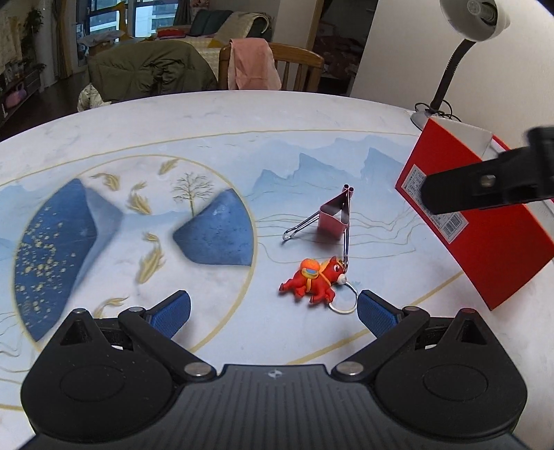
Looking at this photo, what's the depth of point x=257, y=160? From the lens, point x=257, y=160 is about 12.0 inches away.
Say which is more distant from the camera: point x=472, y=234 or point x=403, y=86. For point x=472, y=234 versus point x=403, y=86, the deeper object is point x=403, y=86.
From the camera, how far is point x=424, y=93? The picture puts point x=424, y=93 at a depth of 29.2 inches.
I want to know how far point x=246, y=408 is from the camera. Seen from the camera, point x=246, y=408 lies at a depth of 1.8 inches.
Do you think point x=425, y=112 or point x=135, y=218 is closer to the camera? Of the two, point x=425, y=112 and point x=135, y=218, the one nearest the camera is point x=135, y=218.
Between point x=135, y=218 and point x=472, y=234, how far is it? The actual distance between point x=472, y=234 and point x=135, y=218 is close to 13.6 inches.
